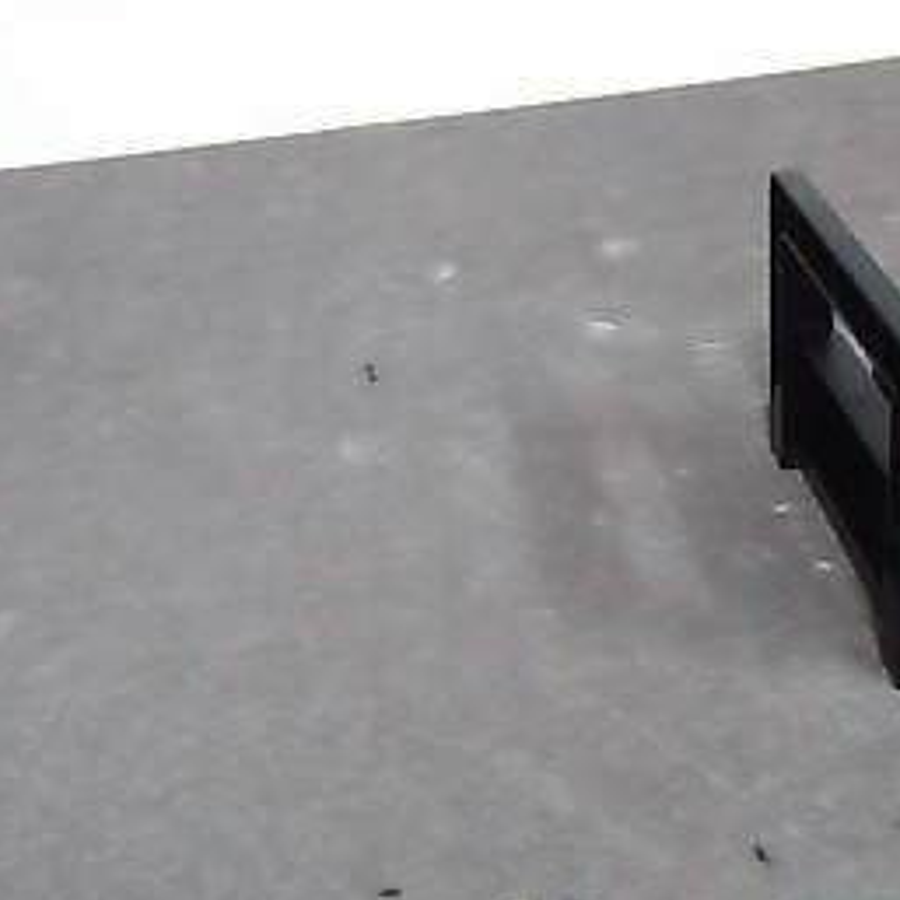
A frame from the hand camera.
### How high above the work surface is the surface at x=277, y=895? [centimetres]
0.0 centimetres

